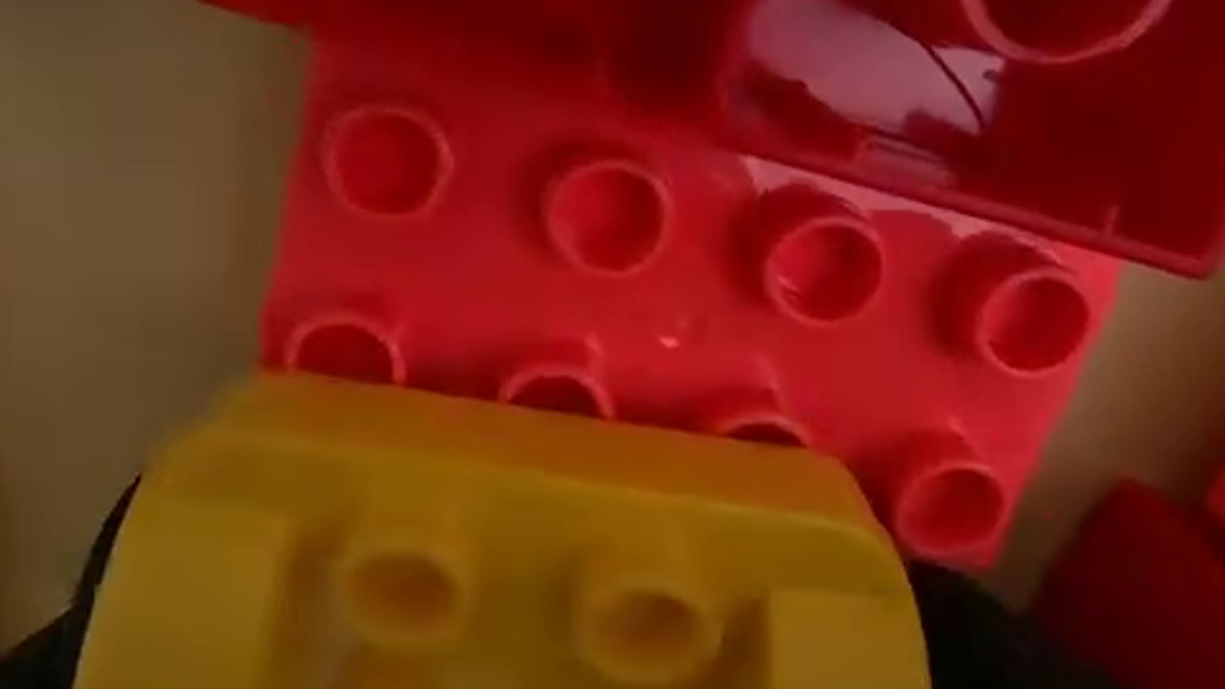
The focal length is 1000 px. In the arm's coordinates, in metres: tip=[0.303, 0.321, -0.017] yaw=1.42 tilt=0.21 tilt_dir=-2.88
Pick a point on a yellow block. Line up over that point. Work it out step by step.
Yellow block: pixel (506, 475)
Spot straight below the gripper: (529, 629)
Offset right in the image ≈ 0.001 m
Offset up in the image ≈ 0.027 m
Image right, in the arm's axes = (cos(yaw), sin(yaw)) = (cos(1.42), sin(1.42)) = (0.150, 0.989)
Image up, in the arm's axes = (-sin(yaw), cos(yaw)) = (-0.989, 0.150)
Move = offset right × image right + offset up × image up = 0.001 × (0.150, 0.989) + 0.027 × (-0.989, 0.150) = (-0.027, 0.005) m
Goal = tip + move = (0.303, 0.321) + (-0.027, 0.005) = (0.276, 0.326) m
Distance to move = √((-0.027)² + 0.005²) = 0.027 m
Lined up before the move (within 0.02 m)? 0.027 ≥ 0.02, so no
